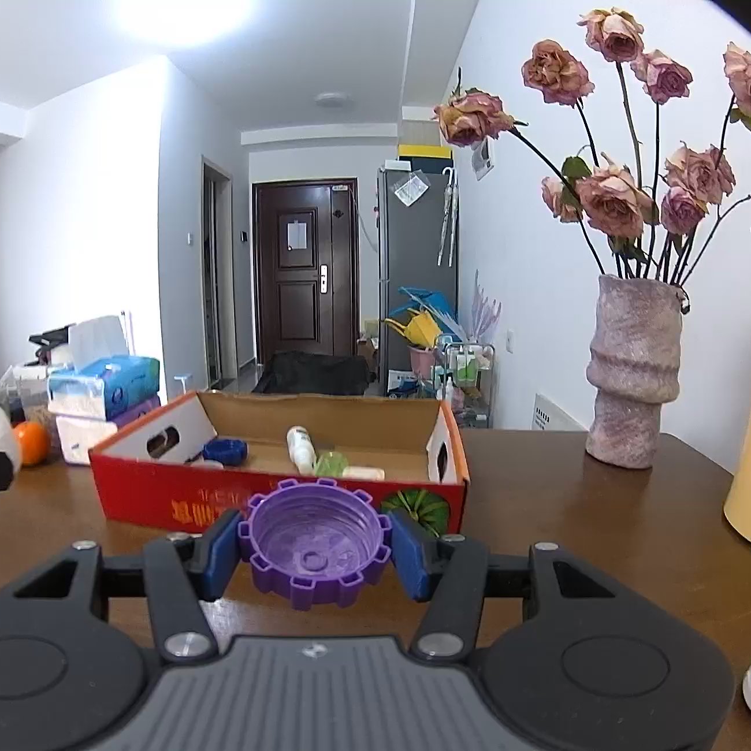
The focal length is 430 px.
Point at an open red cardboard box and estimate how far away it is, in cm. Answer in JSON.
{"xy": [141, 494], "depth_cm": 35.2}
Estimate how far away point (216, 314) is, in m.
3.870
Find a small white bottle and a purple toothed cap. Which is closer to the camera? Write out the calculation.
Small white bottle: at (298, 447), depth: about 48.5 cm
Purple toothed cap: at (315, 543), depth: about 13.4 cm
Depths: 13.4 < 48.5
Closer to the camera: purple toothed cap
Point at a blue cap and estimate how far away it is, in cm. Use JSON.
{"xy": [225, 449], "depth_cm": 51.4}
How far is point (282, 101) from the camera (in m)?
3.181
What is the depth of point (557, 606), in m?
0.061
